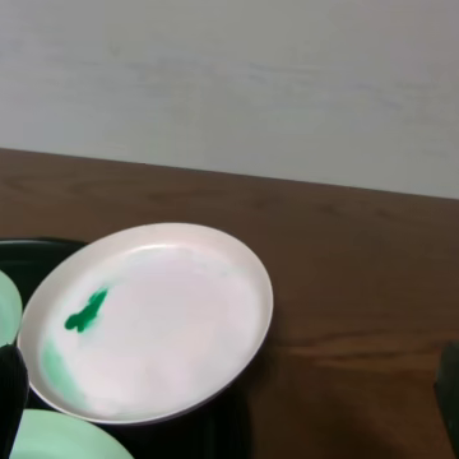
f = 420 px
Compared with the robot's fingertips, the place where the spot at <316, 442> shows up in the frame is lower.
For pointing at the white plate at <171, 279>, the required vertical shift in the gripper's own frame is down.
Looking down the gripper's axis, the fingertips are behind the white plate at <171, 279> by 22 cm.
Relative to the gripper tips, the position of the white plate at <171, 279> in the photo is higher.
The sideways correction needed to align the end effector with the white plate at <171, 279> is 4 cm to the left.
